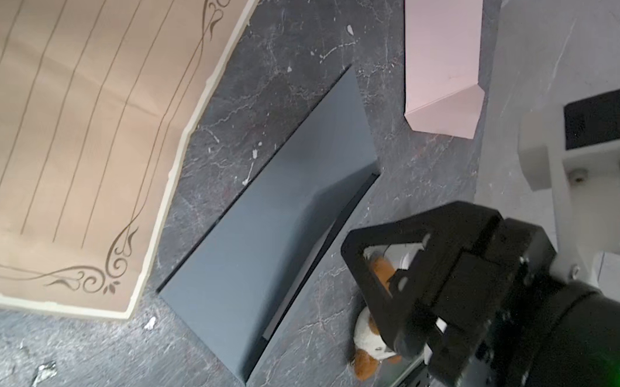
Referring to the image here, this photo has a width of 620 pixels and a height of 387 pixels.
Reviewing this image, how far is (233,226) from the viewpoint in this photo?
0.244m

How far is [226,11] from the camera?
0.207 meters

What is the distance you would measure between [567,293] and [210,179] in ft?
0.585

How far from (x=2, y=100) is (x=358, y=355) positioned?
331 mm

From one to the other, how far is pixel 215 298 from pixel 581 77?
0.647m

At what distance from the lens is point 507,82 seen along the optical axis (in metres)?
0.692

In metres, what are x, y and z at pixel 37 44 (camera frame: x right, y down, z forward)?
(-0.107, -0.054, 0.156)

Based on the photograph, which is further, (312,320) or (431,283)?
(312,320)

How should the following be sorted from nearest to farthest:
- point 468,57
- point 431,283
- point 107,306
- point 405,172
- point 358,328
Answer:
point 431,283 → point 107,306 → point 358,328 → point 405,172 → point 468,57

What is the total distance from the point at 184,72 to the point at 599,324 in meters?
0.201

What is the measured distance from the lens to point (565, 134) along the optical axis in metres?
0.189

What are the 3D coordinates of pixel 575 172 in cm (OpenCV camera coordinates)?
(12.0, -0.8, 18.4)

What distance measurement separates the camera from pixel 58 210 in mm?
165

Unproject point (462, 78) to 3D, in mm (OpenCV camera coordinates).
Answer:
(190, -133, 514)

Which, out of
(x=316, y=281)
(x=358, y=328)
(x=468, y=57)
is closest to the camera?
(x=316, y=281)

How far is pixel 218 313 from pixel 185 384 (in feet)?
0.144

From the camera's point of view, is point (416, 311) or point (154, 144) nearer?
point (416, 311)

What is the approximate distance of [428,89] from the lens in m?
0.438

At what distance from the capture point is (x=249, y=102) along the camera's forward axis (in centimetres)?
24.5

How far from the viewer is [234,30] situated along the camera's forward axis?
21.3cm

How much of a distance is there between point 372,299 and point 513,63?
640 millimetres

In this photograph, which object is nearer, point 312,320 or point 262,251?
point 262,251

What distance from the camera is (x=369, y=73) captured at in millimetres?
346
